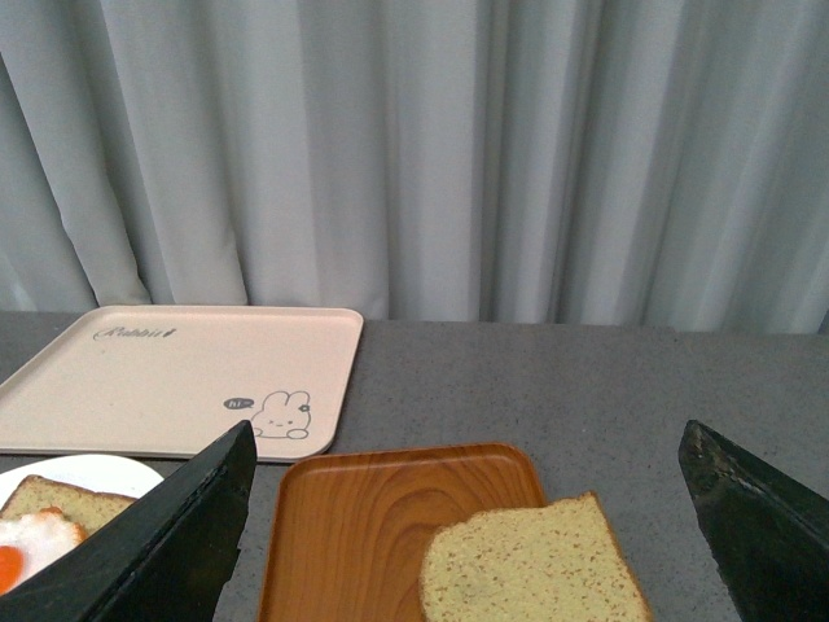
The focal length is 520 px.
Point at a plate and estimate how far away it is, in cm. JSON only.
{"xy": [93, 472], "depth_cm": 43.7}
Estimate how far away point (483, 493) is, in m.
0.441
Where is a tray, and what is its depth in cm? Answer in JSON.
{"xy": [139, 381], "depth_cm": 58.1}
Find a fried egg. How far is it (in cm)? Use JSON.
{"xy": [39, 538], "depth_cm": 36.3}
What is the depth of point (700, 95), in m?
0.567
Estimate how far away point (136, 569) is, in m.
0.064
